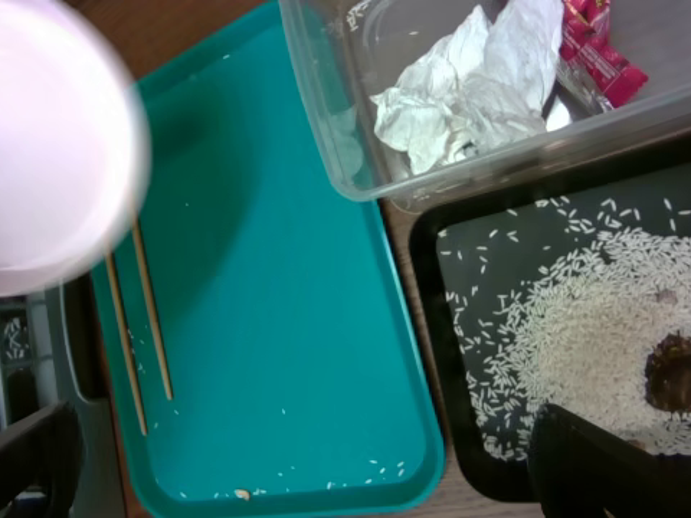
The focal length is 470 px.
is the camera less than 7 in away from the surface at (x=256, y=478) No
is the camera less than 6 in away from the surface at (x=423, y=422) No
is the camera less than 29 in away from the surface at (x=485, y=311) Yes
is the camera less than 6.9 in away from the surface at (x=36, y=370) No
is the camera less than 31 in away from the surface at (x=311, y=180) Yes
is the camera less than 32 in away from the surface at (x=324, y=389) Yes
